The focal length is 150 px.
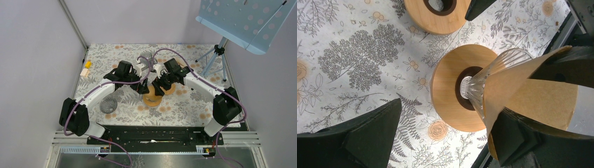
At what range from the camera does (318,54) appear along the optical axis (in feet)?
0.72

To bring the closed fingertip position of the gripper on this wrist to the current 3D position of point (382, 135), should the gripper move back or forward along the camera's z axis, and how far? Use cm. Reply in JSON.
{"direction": "back", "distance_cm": 4.2}

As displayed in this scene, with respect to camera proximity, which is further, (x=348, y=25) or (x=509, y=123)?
(x=348, y=25)

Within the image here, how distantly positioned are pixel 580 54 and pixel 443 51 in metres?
0.22

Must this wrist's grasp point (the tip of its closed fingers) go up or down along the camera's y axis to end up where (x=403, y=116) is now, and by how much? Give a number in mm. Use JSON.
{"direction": "down", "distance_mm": 36}

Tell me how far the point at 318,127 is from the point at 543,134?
0.28 meters

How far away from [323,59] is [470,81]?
217mm

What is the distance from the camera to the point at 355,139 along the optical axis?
7.5 centimetres

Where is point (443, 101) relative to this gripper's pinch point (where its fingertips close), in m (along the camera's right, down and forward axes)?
(-0.002, 0.002, 0.041)

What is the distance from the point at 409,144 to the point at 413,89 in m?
0.10

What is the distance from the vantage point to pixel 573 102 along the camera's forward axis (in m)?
0.15

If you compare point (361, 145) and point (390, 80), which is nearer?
point (361, 145)

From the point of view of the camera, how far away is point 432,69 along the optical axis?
0.28 meters

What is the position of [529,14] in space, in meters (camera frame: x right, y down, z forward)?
(0.203, -0.174, 0.362)

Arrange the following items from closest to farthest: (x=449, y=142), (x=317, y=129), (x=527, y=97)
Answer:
1. (x=527, y=97)
2. (x=317, y=129)
3. (x=449, y=142)

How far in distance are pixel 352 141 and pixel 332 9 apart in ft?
0.79

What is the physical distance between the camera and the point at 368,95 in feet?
0.80

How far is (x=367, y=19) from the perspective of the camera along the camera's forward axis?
0.24 metres

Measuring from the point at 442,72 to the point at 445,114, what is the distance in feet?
0.18

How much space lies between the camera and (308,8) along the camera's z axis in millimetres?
213

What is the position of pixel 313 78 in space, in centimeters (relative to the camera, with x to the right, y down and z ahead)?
(-19.4, -1.0, 21.8)

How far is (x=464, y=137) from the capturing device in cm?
31.1

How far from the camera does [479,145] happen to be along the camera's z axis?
32.6cm

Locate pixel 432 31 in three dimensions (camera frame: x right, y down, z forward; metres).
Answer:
(-0.024, -0.090, 0.252)

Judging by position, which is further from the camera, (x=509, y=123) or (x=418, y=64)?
(x=418, y=64)

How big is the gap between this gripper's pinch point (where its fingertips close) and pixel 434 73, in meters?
0.05

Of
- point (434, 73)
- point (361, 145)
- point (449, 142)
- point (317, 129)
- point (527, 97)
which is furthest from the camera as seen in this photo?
point (449, 142)
